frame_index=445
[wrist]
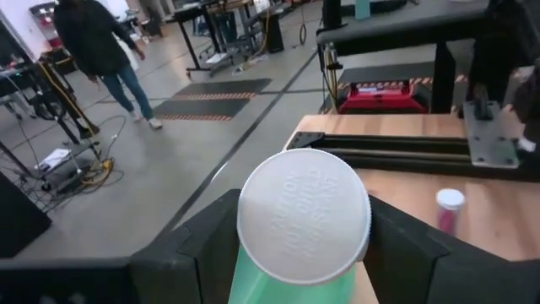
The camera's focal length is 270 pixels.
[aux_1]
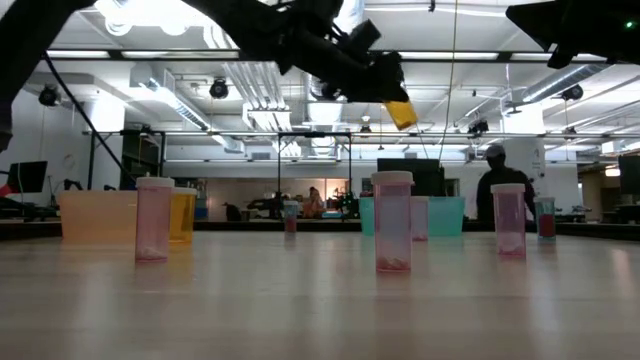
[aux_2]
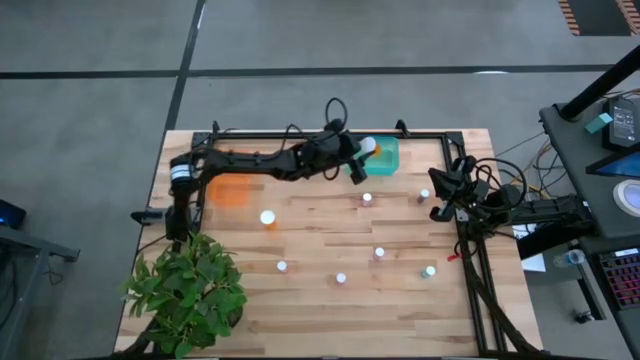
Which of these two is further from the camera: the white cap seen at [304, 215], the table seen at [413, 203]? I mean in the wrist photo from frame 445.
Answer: Probably the table.
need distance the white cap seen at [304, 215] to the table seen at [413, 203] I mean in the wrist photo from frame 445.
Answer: Roughly 34.5 cm in a straight line.
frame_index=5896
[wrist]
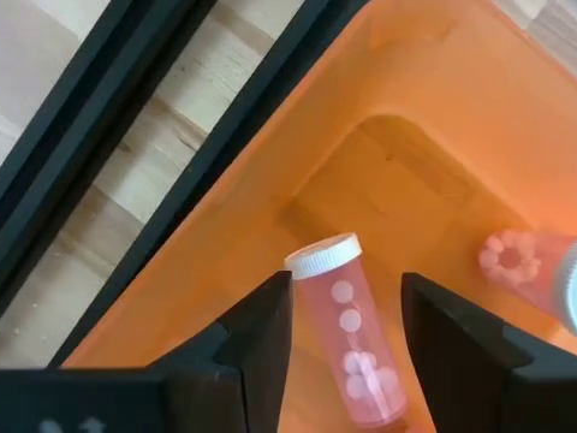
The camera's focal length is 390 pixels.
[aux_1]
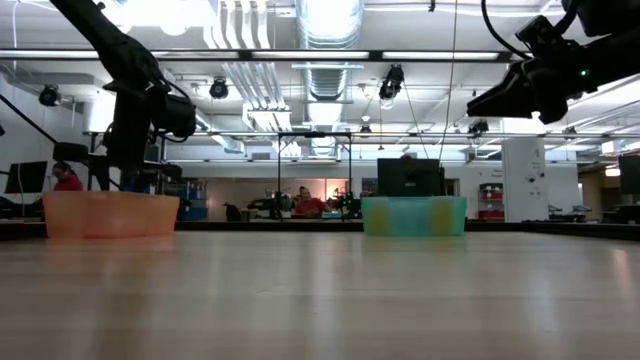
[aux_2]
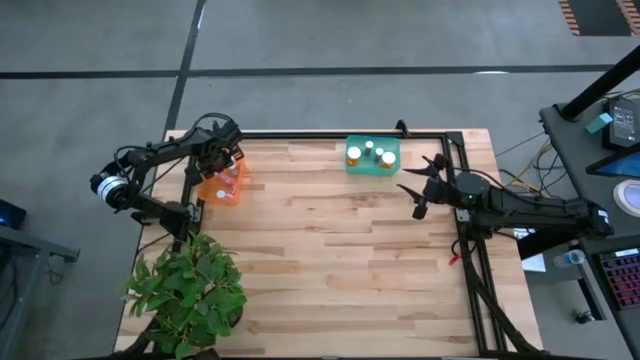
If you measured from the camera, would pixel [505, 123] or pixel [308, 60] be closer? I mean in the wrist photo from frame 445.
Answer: Pixel [505, 123] is closer.
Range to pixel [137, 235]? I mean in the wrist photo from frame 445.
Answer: It's 171.4 cm away.
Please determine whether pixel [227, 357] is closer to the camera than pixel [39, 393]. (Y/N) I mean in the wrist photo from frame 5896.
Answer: N
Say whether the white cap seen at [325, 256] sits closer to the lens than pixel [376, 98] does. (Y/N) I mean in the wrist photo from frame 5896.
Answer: Y
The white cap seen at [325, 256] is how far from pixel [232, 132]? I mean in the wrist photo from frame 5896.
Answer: The distance is about 5.5 cm.
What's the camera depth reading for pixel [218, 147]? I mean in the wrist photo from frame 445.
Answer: About 236.2 cm.
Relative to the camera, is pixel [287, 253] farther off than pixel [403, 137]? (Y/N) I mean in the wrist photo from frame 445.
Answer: N
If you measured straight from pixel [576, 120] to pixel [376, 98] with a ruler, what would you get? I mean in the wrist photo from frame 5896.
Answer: That's roughly 7.3 cm.
